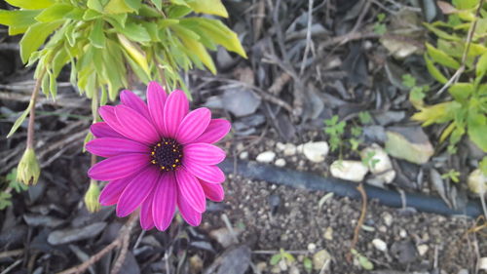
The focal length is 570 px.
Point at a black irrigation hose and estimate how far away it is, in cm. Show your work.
Pixel: (344, 187)
Edge pixels: (219, 166), (480, 213)
Size in the image = √((480 - 219)² + (213 - 166)²) = 265 px
True size ≈ 18.7 cm
Depth = focal length · true size / size in the image = 570 · 18.7 / 265 = 40.2 cm
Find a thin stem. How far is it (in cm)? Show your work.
Pixel: (33, 111)
Edge pixels: (28, 147), (43, 70)
Size in the image = √((43 - 28)² + (147 - 70)²) = 78 px
True size ≈ 4.4 cm
Depth = focal length · true size / size in the image = 570 · 4.4 / 78 = 32.2 cm
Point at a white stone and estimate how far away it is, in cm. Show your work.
Pixel: (379, 163)
Edge pixels: (368, 147), (391, 181)
Size in the image = √((391 - 368)² + (181 - 147)²) = 41 px
True size ≈ 2.9 cm
Depth = focal length · true size / size in the image = 570 · 2.9 / 41 = 40.3 cm
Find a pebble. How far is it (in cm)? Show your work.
Pixel: (349, 170)
Edge pixels: (330, 168), (366, 172)
Size in the image = √((366 - 330)² + (172 - 168)²) = 36 px
True size ≈ 2.6 cm
Depth = focal length · true size / size in the image = 570 · 2.6 / 36 = 41.2 cm
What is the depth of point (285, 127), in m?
0.42
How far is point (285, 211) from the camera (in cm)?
39.6
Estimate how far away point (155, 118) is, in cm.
30.2
